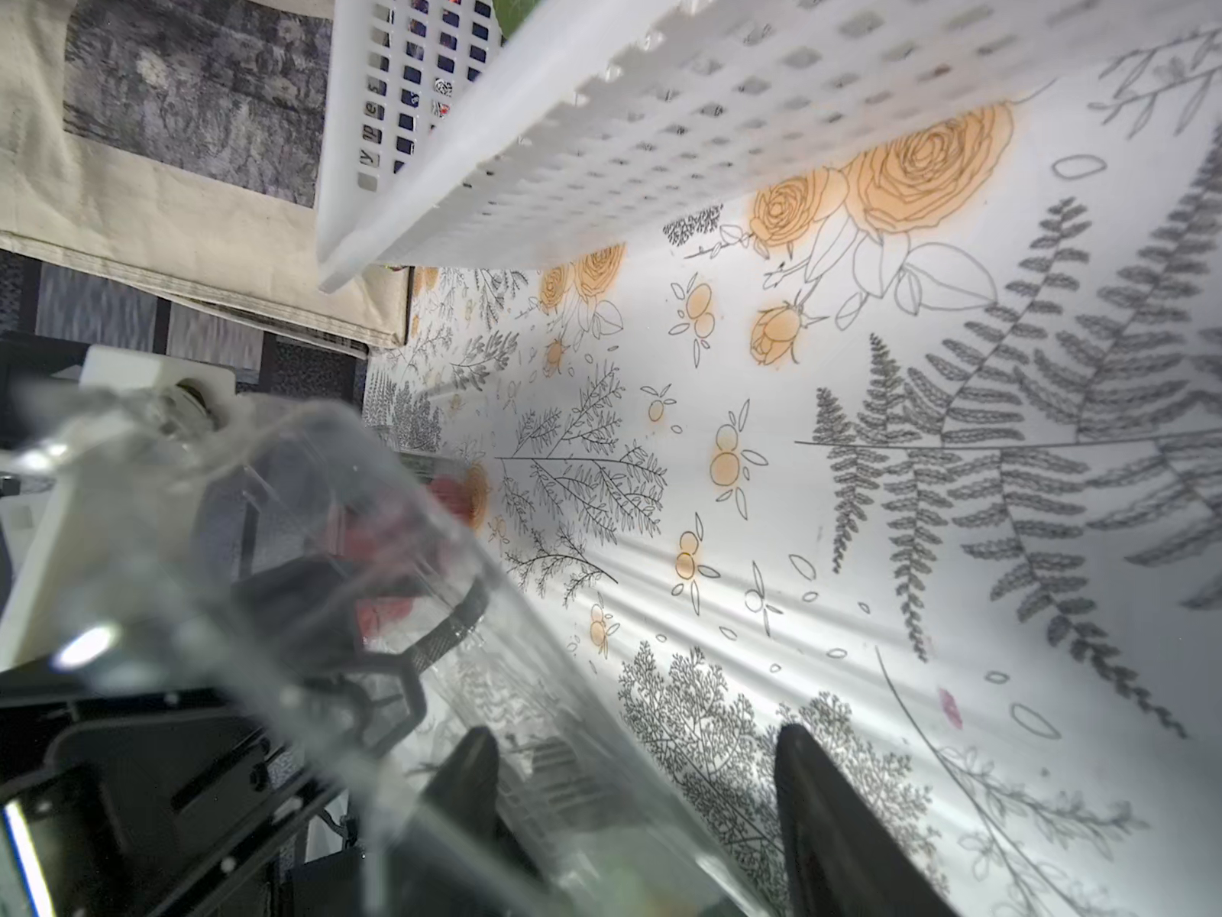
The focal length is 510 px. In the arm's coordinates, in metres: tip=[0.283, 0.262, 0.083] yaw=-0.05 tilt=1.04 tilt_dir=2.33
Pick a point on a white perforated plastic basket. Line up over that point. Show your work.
White perforated plastic basket: pixel (644, 106)
Going straight down, the gripper lands at: (838, 693)
Error right in the image ~ 0.009 m (measured in the arm's xy plane; from this camera angle, the point appears left of the landing spot)
Error up in the image ~ 0.121 m
Image right, in the arm's axes = (cos(yaw), sin(yaw)) = (cos(-0.05), sin(-0.05)) = (0.999, -0.050)
Image up, in the arm's axes = (-sin(yaw), cos(yaw)) = (0.050, 0.999)
Move = error right * image right + error up * image up = 0.009 * (0.999, -0.050) + 0.121 * (0.050, 0.999) = (0.015, 0.120) m
Goal = tip + move = (0.283, 0.262) + (0.015, 0.120) = (0.298, 0.382) m
Distance to move = sqrt(0.015**2 + 0.120**2) = 0.121 m
Lined up before moving (within 0.02 m)? 0.121 >= 0.02, so no
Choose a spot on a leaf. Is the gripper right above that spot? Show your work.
Leaf: pixel (955, 278)
Going straight down, the gripper lands at: (838, 693)
Error right in the image ~ 0.038 m
Error up in the image ~ 0.097 m
Image right, in the arm's axes = (cos(yaw), sin(yaw)) = (cos(-0.05), sin(-0.05)) = (0.999, -0.050)
Image up, in the arm's axes = (-sin(yaw), cos(yaw)) = (0.050, 0.999)
Move = error right * image right + error up * image up = 0.038 * (0.999, -0.050) + 0.097 * (0.050, 0.999) = (0.043, 0.095) m
Goal = tip + move = (0.283, 0.262) + (0.043, 0.095) = (0.326, 0.357) m
Distance to move = sqrt(0.043**2 + 0.095**2) = 0.104 m
Lined up (within 0.02 m)? 0.104 >= 0.02, so no
